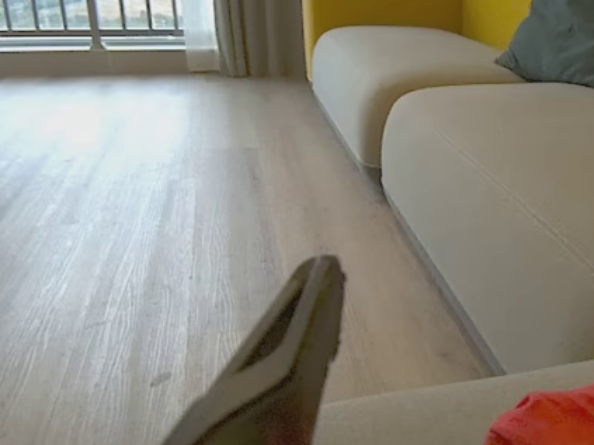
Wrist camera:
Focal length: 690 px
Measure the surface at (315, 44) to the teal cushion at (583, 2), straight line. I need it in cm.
138.2
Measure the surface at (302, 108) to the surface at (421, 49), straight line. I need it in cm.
93.1
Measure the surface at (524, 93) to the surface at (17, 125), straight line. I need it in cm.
191.7
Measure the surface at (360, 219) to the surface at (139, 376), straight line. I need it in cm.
69.0
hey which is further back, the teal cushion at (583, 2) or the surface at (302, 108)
surface at (302, 108)
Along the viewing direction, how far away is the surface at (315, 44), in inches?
106.3
